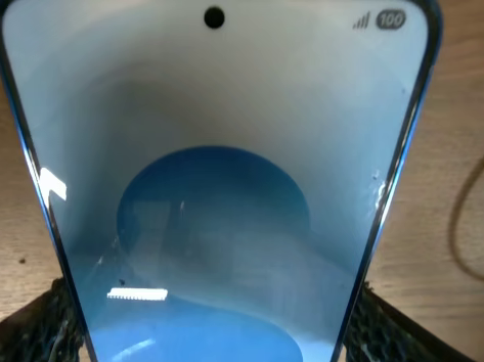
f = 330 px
(1) Starting from the current fingertip position, how should the arm move in the gripper frame to reach the phone?
A. left 0.0 cm; down 5.6 cm; back 0.8 cm B. left 0.0 cm; up 5.6 cm; back 0.8 cm
Solution: B
